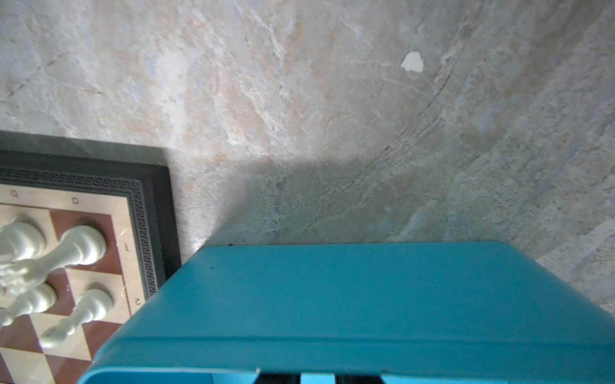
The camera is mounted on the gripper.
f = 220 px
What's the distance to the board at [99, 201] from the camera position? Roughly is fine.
~10 cm.

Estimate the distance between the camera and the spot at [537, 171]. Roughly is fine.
~9 cm.

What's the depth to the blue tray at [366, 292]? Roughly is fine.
~8 cm.

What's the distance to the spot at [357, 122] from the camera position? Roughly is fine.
~9 cm.

